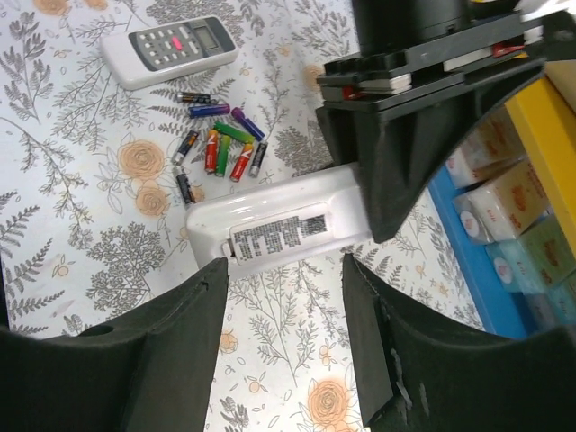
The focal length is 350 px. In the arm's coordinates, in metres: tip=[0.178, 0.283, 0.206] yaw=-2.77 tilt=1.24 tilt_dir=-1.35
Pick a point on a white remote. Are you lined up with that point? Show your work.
White remote: at (147, 58)
Spot straight below the gripper: (246, 284)
Error right in the picture ≈ -0.076 m
Error up in the picture ≈ 0.228 m
Picture right, in the arm's axes = (cos(yaw), sin(yaw)) = (cos(-2.77), sin(-2.77)) = (-0.932, -0.363)
Picture up, in the arm's axes = (-sin(yaw), cos(yaw)) = (0.363, -0.932)
Move = error right × picture right + error up × picture up = -0.076 × (-0.932, -0.363) + 0.228 × (0.363, -0.932) = (0.154, -0.185) m
New position = tip + move = (0.178, 0.283) + (0.154, -0.185) = (0.332, 0.098) m
Length of the move = √(0.154² + (-0.185)²) = 0.241 m
Lined up (within 0.02 m)? 0.241 ≥ 0.02, so no
